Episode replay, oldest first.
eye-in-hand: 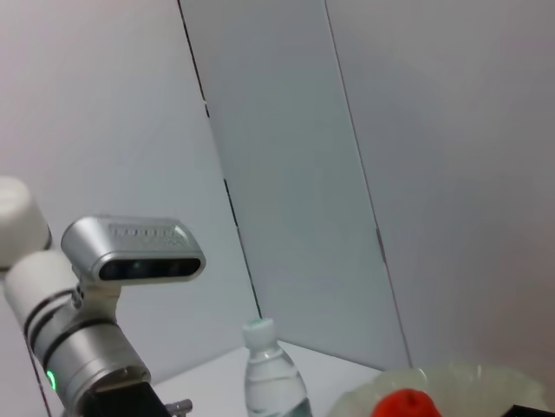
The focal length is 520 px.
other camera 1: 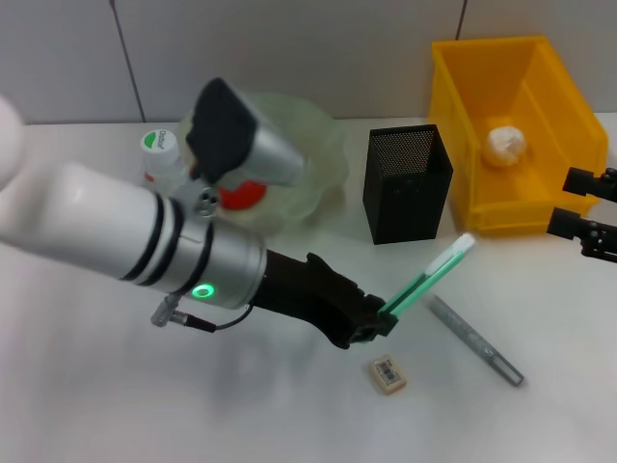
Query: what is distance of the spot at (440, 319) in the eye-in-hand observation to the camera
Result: Maybe 63.7cm.
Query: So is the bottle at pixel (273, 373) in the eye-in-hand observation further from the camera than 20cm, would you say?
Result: yes
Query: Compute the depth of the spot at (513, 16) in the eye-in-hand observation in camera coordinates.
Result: Roughly 46.1cm.
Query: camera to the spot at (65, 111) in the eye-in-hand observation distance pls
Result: Approximately 88.9cm.
